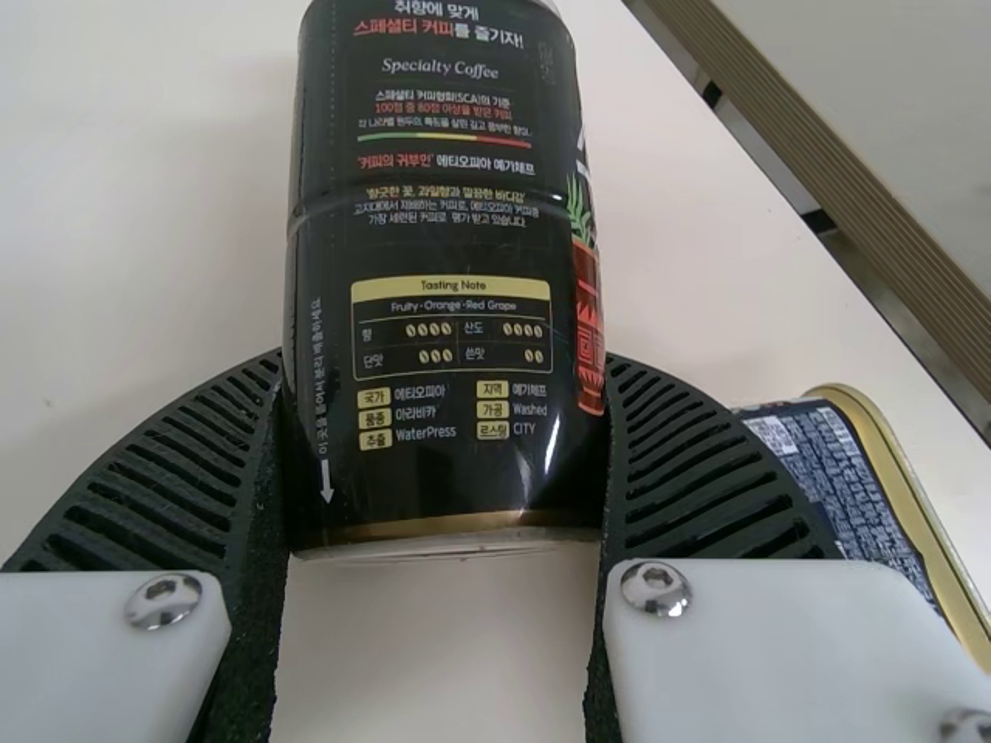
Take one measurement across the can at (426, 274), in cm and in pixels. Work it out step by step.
True size ≈ 5.4 cm
Opposite edges: (287, 277), (598, 271)
Size in pixels = √((598 - 287)² + (277 - 271)²) = 311 px
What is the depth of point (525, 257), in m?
0.100
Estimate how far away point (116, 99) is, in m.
0.216
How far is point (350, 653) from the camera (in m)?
0.148
